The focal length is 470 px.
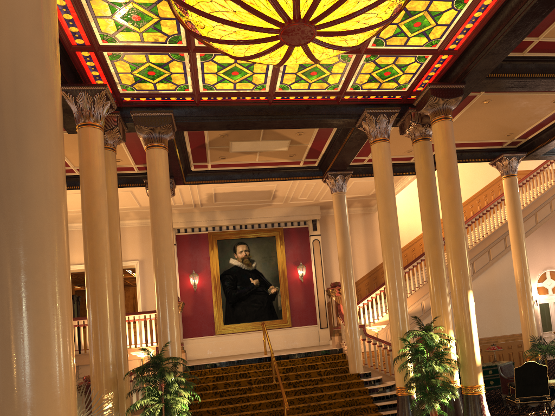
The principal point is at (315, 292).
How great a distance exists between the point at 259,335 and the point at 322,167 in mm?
6413

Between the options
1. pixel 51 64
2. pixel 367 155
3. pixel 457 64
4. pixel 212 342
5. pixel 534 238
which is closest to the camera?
pixel 51 64

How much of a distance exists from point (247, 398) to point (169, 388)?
393 cm

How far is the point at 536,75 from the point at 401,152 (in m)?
4.02

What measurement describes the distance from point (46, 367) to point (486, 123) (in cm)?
1049

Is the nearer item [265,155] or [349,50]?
[349,50]

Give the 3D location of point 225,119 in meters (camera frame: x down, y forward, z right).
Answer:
(-3.04, 8.31, -1.62)

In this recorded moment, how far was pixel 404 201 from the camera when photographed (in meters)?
17.6

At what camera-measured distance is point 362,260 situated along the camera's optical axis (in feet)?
55.8

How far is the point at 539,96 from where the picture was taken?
30.6 feet

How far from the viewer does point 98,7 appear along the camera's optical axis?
5642 mm

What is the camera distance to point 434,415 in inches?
297

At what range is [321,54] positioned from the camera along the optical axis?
20.7 feet

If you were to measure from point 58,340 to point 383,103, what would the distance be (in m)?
8.00

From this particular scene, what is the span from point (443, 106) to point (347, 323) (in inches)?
213

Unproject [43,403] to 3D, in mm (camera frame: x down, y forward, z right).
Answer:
(485, 2041, -1169)

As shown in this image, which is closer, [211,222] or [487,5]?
[487,5]

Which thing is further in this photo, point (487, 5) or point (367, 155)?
point (367, 155)

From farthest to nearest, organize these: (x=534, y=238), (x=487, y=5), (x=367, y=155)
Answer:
(x=534, y=238)
(x=367, y=155)
(x=487, y=5)

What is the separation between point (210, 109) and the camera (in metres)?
8.22

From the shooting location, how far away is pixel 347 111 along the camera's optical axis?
8.71 m

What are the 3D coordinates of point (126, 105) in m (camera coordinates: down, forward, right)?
(-3.11, 7.89, -3.20)

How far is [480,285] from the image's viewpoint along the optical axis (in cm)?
1366
